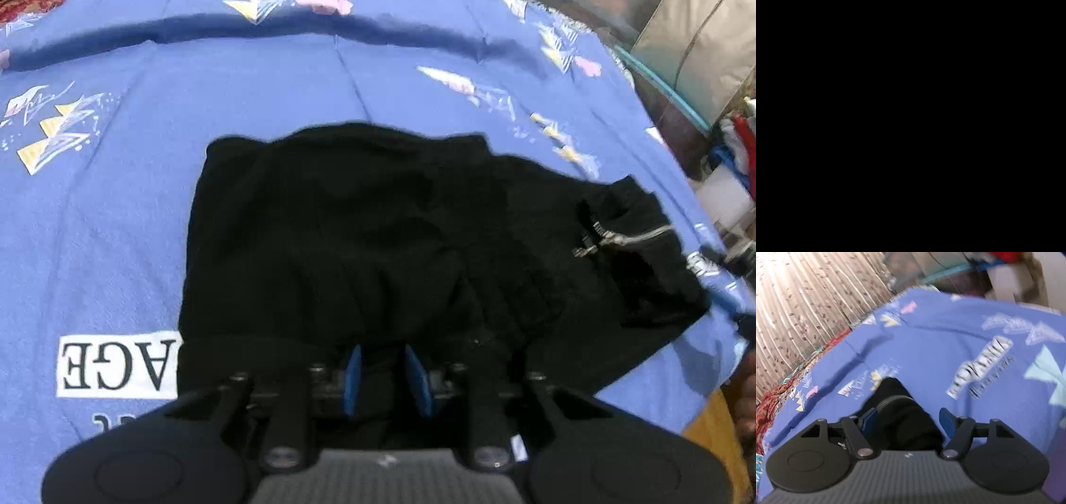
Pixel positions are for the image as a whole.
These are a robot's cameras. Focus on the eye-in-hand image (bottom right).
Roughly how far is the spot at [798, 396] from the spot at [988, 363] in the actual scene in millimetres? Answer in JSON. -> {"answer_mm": 767}
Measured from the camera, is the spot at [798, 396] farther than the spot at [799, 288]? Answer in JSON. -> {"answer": false}
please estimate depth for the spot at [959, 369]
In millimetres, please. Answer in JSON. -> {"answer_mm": 228}
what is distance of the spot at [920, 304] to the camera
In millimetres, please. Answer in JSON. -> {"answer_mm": 590}
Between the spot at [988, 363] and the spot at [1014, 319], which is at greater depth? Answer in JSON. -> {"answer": "spot at [1014, 319]"}
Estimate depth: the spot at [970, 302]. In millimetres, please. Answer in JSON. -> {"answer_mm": 419}
